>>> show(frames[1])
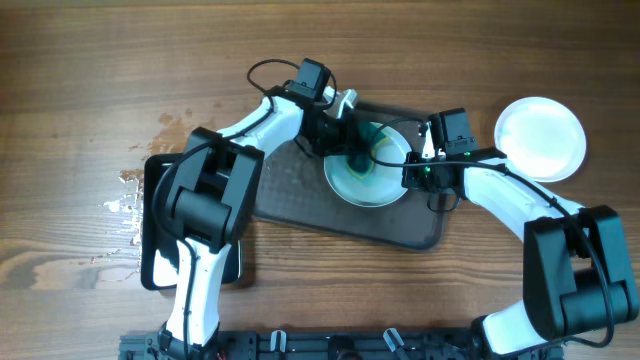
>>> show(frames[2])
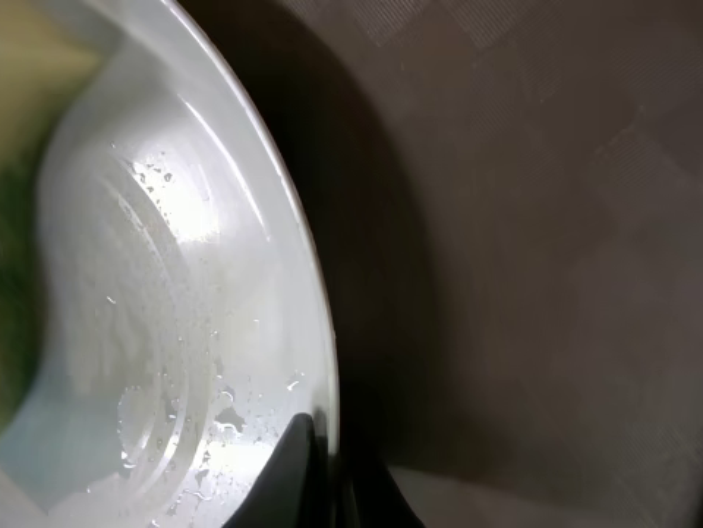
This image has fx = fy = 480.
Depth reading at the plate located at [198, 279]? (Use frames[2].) Roughly 0.102 metres from the viewpoint.
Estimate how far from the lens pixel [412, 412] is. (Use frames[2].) 0.094 metres, roughly.
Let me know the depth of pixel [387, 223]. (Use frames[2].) That's 0.089 metres.
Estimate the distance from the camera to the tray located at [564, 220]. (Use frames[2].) That's 0.082 metres.
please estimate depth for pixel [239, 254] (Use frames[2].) The depth is 0.097 metres.
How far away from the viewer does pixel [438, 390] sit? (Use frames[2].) Around 0.092 metres.
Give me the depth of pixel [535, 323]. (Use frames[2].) About 0.086 metres.
